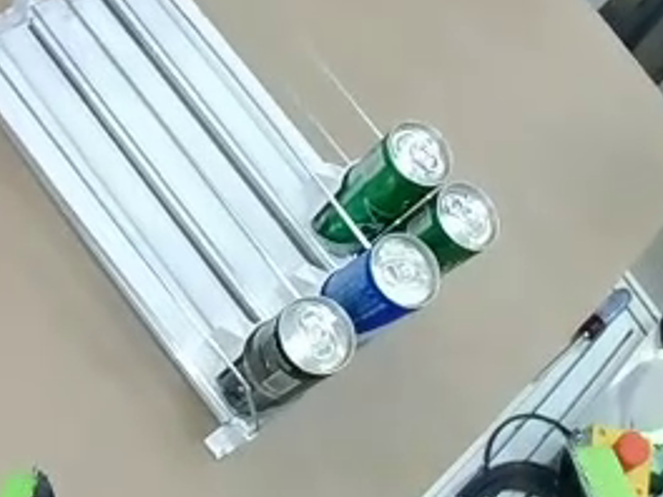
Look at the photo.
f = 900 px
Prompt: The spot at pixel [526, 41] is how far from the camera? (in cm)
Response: About 96.1 cm.

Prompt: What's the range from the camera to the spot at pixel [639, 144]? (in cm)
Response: 98.3 cm.

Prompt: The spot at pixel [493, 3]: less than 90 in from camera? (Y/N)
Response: Y

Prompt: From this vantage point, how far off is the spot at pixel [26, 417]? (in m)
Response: That's 0.583 m.

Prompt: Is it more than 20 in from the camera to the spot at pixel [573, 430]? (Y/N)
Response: Y

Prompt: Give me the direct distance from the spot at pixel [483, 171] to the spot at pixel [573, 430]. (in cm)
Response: Just about 32.7 cm.

